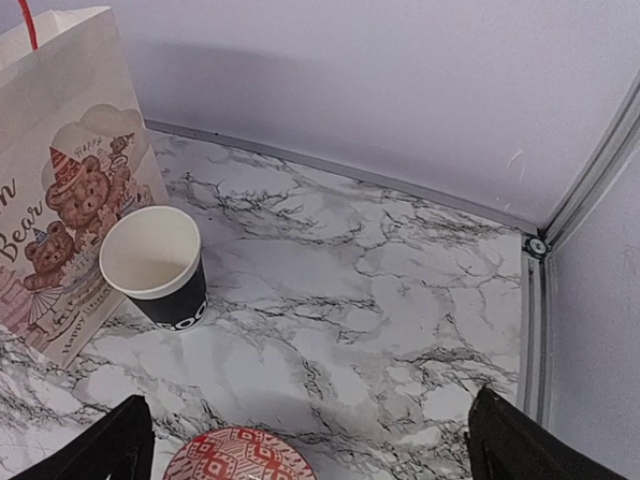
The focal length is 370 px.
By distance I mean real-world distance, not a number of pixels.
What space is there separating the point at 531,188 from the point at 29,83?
22.08 inches

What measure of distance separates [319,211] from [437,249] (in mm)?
153

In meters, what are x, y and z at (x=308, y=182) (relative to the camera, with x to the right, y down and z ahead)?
(-0.015, -0.077, 0.490)

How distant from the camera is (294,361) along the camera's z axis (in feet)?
1.12

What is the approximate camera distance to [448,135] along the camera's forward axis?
443 millimetres

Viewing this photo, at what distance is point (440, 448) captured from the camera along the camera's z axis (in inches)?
11.61

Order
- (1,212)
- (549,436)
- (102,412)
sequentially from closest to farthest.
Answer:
(549,436) → (1,212) → (102,412)

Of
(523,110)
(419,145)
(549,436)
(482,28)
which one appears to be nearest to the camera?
(549,436)

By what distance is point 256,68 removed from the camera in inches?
17.84

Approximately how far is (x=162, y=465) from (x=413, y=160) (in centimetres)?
46.6

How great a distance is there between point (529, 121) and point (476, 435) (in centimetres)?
41.4

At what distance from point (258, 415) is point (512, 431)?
27.9 centimetres

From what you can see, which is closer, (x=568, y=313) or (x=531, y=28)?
(x=531, y=28)

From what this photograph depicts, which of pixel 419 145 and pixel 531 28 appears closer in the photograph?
pixel 531 28

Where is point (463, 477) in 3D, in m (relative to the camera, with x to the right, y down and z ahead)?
(0.134, 0.219, 0.277)

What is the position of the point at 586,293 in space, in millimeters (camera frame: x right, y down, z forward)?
(322, 66, 364)

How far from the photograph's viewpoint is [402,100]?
1.407 feet

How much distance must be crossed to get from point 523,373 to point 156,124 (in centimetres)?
63.3

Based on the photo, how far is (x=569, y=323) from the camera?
1.227ft

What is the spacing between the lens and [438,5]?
326 mm

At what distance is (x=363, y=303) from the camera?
15.18 inches

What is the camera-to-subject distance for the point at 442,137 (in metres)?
0.45

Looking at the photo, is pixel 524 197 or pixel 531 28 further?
pixel 524 197
